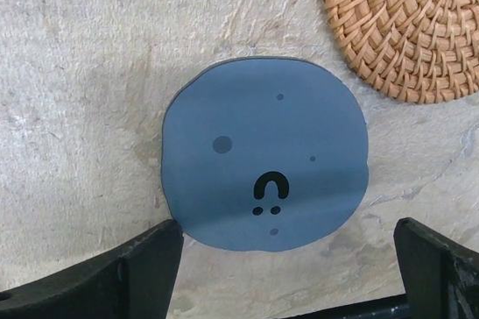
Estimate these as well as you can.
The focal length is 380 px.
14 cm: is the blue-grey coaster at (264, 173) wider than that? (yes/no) No
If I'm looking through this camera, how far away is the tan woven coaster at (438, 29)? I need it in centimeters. 13.2
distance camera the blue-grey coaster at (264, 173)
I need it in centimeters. 14.8
